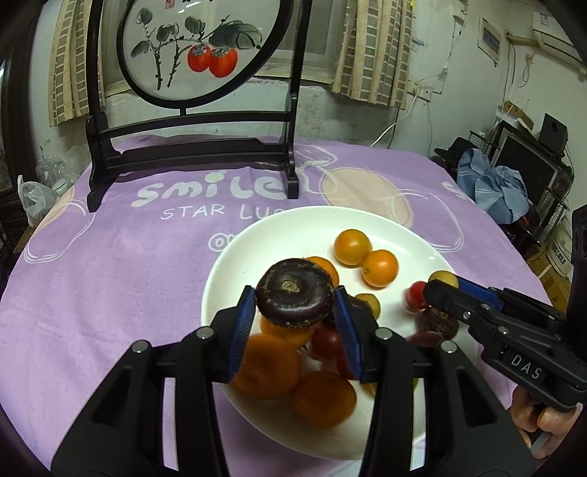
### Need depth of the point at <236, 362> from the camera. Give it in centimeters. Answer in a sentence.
The point at <236, 362> is at a depth of 7 cm.

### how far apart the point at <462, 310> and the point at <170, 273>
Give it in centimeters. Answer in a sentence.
The distance separating the point at <462, 310> and the point at <170, 273> is roughly 24 cm.

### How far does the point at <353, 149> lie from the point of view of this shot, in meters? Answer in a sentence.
The point at <353, 149> has a depth from the camera of 0.47 m.

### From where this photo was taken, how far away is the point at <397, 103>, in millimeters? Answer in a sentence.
The point at <397, 103> lies at roughly 744 mm from the camera.

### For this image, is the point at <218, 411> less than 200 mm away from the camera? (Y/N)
Y

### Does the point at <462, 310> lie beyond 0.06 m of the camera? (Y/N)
Y

